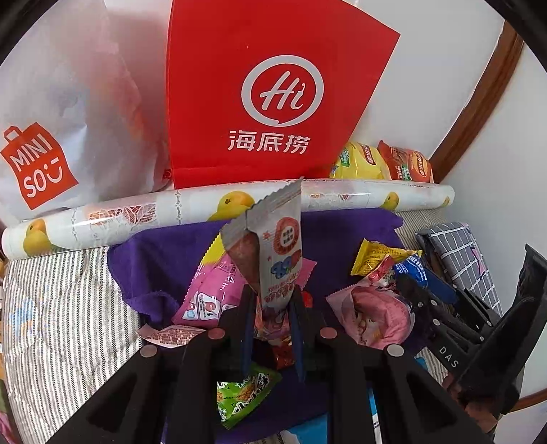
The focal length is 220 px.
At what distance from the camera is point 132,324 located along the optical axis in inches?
6.69

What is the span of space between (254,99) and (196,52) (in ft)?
0.251

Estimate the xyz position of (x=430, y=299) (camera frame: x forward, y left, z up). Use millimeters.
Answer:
(144, -133, -63)

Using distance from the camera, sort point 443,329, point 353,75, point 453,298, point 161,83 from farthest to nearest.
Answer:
point 161,83 > point 353,75 > point 453,298 > point 443,329

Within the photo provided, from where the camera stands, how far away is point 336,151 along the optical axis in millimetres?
283

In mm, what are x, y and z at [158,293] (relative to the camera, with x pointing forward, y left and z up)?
(167, 101, -61)

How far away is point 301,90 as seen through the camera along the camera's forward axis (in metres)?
0.194

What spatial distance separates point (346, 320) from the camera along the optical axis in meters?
0.214

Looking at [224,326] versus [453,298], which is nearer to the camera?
[224,326]

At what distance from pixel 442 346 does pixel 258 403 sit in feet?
0.518

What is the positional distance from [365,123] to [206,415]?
1.595 feet

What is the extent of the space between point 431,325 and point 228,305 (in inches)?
6.12

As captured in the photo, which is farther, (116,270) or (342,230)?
(342,230)

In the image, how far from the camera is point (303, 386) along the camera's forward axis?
0.170 metres

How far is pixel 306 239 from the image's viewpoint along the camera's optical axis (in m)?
0.271

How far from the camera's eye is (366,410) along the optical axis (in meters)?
0.037

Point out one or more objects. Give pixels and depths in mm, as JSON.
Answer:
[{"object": "grey snack bar", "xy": [270, 244], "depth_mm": 83}, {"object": "purple cloth", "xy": [166, 251], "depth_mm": 204}]

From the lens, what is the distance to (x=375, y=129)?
41.7 cm
